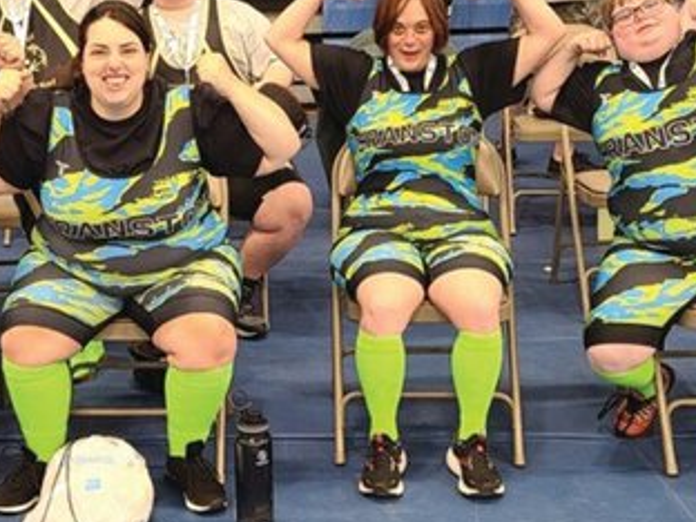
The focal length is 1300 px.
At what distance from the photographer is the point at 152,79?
3.30 metres

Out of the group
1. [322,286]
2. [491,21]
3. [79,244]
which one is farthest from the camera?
[491,21]

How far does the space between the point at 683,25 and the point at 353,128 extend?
35.0 inches

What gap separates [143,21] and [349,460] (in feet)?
4.11

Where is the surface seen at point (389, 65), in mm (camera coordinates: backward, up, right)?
(-3525, 525, 108)

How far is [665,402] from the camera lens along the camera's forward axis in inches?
137

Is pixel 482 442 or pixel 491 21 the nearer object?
pixel 482 442

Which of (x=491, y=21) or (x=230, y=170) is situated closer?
(x=230, y=170)

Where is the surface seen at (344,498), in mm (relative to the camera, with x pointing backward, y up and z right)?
(-3241, -582, -13)

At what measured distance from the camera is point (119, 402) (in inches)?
150

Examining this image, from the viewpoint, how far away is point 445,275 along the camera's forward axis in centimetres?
329

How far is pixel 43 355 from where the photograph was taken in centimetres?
303

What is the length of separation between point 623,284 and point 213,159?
107cm

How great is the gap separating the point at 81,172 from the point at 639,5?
148cm

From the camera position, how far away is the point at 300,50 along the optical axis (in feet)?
11.7

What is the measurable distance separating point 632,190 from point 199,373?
127cm

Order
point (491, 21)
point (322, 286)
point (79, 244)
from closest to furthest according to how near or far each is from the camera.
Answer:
point (79, 244) → point (322, 286) → point (491, 21)

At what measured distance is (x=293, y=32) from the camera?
353cm

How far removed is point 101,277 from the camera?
3.17 metres

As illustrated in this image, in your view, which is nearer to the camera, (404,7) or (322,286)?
(404,7)

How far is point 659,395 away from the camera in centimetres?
345

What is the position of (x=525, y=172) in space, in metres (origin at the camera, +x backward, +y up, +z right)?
(-6.67, 0.44, 0.87)

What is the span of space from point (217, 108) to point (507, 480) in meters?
1.18
